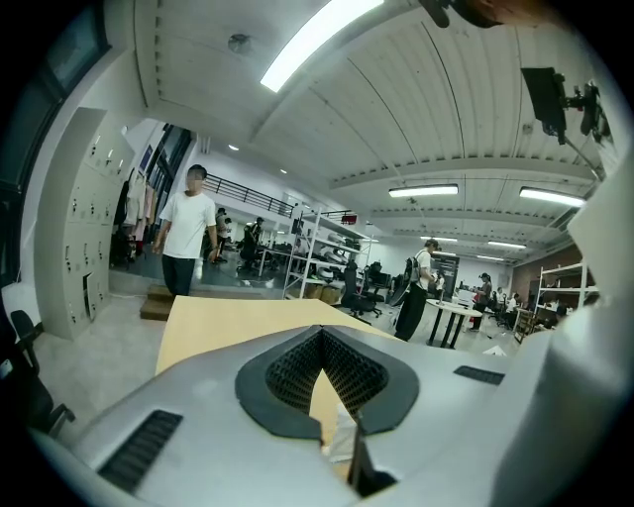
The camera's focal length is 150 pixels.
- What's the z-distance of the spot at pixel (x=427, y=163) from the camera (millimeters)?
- 1736 millimeters.
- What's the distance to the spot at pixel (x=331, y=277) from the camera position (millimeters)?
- About 2920 millimeters.
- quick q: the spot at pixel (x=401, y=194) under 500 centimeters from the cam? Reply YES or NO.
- YES
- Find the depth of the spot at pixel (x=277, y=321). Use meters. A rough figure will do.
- 0.69 meters or so.
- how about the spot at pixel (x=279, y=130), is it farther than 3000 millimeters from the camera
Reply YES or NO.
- NO
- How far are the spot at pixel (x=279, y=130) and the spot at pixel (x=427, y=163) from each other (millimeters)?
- It's about 2228 millimeters.
